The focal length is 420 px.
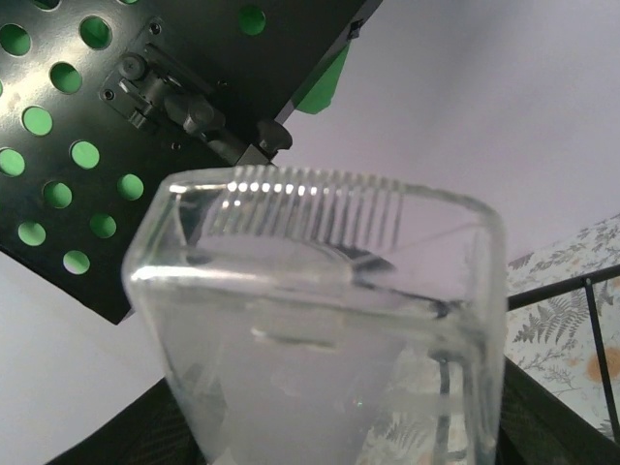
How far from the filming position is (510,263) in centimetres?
75.5

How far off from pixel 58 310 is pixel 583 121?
33.65 inches

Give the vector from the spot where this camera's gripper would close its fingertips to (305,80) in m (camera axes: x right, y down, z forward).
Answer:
(-0.012, -0.162, 0.257)

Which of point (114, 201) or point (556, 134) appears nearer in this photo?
point (114, 201)

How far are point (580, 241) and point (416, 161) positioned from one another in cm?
29.3

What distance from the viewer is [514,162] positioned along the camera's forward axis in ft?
2.036

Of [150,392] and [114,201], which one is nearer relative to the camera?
[150,392]

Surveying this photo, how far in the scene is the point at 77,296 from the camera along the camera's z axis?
1.270 ft

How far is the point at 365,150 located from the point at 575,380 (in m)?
0.481

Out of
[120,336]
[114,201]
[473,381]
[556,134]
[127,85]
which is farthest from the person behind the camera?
[120,336]

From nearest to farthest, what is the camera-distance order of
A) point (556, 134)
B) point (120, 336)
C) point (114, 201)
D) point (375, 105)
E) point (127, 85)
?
1. point (127, 85)
2. point (114, 201)
3. point (556, 134)
4. point (375, 105)
5. point (120, 336)

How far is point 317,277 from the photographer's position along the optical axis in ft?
0.199

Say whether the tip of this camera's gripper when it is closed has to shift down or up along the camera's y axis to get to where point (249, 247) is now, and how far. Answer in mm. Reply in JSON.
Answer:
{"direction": "up", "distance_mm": 33}

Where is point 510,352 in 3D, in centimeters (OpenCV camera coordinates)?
(29.9, 17.8, 59.5)

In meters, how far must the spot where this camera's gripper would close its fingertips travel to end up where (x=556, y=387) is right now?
0.510

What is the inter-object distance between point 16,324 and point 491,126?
2.622 feet

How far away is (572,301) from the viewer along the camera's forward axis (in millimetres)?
554

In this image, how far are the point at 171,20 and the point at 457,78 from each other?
1.327ft

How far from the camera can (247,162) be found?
30.9 cm

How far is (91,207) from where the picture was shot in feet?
1.209

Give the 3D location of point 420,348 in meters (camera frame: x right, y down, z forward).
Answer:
(0.017, 0.017, 0.061)

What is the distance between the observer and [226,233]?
6.4 cm

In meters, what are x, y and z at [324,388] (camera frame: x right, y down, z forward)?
(0.002, 0.025, 0.066)

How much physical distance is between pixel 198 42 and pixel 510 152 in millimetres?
481

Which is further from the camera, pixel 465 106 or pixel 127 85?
pixel 465 106

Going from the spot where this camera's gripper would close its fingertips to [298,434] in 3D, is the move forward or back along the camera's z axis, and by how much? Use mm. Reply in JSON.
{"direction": "back", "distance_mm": 23}

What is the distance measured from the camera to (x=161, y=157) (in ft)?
1.173
